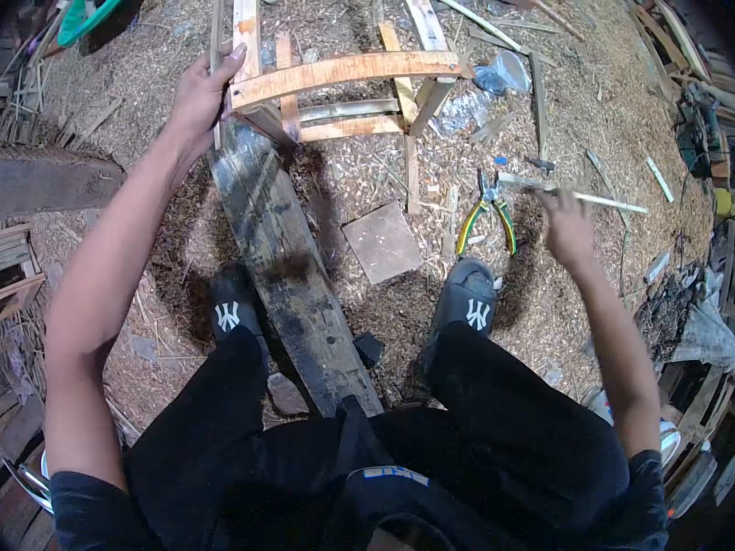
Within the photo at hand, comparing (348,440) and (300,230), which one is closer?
(348,440)

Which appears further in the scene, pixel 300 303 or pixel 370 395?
pixel 370 395

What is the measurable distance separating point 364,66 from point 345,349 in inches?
17.00

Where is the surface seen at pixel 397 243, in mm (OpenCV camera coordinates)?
(52, -55, 488)

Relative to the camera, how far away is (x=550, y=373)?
2.055 feet

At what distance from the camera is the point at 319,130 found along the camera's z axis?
0.448m

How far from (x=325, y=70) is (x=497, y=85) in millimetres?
394

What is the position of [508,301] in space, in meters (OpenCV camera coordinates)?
(0.310, 0.055, 0.567)

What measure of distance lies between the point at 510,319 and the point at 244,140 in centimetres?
63.5

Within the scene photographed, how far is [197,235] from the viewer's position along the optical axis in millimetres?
486

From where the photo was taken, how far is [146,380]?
559 millimetres

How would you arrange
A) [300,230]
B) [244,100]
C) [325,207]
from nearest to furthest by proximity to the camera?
1. [244,100]
2. [300,230]
3. [325,207]

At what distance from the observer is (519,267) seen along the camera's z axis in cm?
54.0

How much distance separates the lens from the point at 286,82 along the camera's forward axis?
8.59 inches

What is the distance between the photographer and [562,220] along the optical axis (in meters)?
0.371

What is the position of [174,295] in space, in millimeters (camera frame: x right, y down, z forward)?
(-416, 41, 505)

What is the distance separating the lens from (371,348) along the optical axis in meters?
0.545

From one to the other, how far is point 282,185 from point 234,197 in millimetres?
83

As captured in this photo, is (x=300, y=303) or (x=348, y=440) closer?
(x=348, y=440)

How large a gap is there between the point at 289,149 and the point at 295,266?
0.679 feet

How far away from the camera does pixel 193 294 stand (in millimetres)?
507

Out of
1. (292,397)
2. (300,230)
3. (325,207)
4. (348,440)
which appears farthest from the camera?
(292,397)

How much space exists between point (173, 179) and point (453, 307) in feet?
1.599
